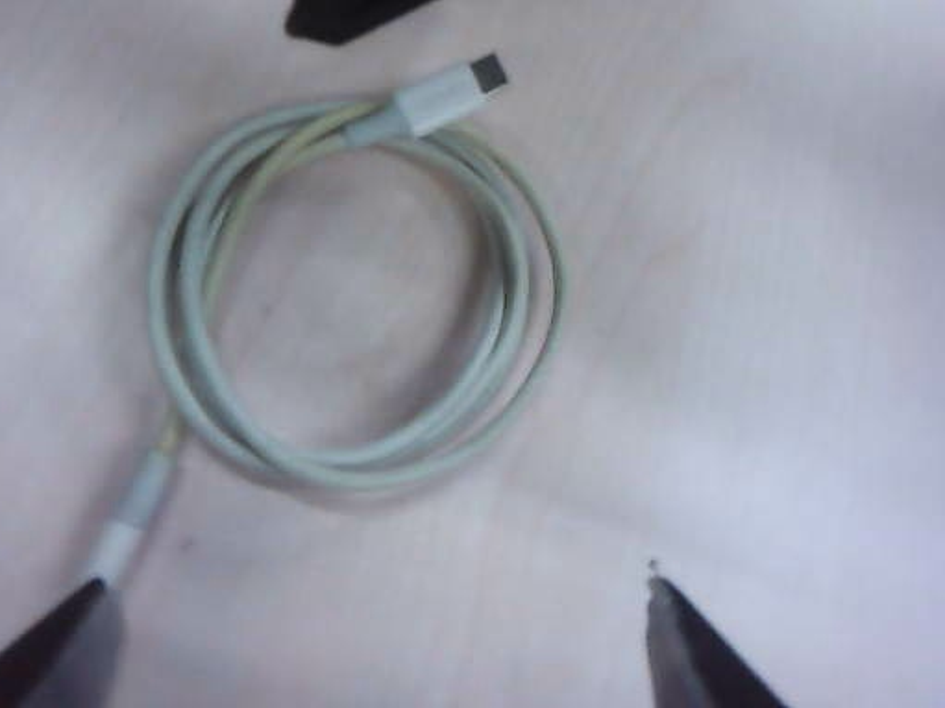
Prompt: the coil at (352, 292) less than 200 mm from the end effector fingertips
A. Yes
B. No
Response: A.

